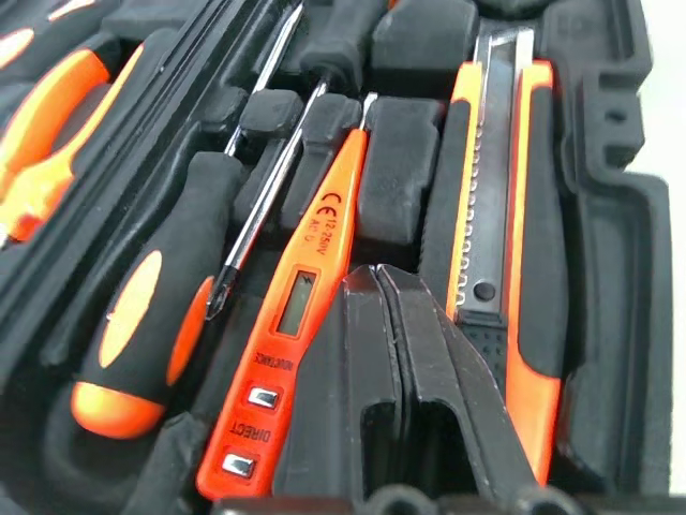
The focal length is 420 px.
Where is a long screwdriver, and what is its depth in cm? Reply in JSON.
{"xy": [144, 343], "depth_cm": 9.8}
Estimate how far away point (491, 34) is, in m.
0.14
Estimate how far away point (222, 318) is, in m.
0.11
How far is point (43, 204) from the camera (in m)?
0.13
